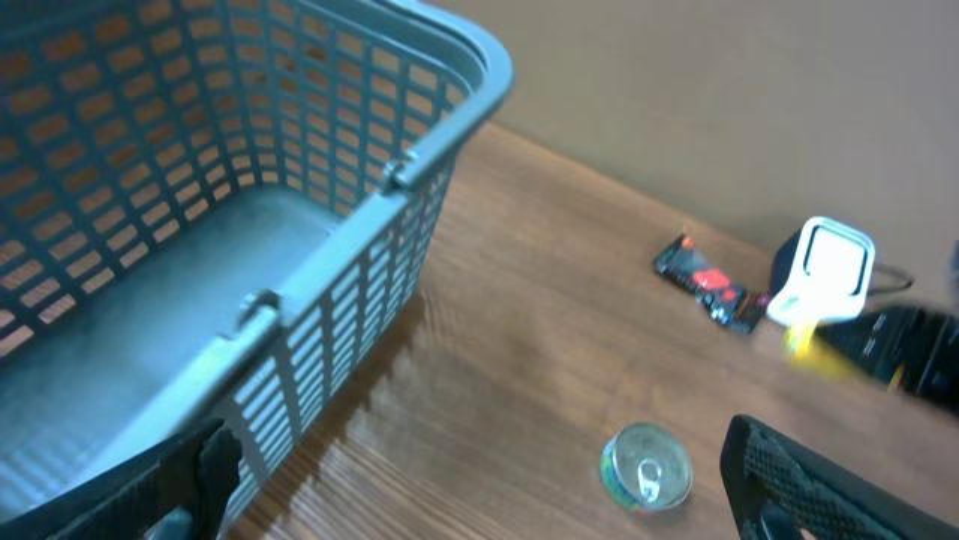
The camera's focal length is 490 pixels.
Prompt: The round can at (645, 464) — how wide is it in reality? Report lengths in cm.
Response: 8.1 cm

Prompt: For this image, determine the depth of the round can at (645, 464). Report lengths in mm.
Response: 435 mm or so.

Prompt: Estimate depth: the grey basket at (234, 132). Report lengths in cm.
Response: The camera is 48.3 cm from the grey basket at (234, 132).

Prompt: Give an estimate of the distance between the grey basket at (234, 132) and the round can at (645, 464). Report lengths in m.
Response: approx 0.505 m

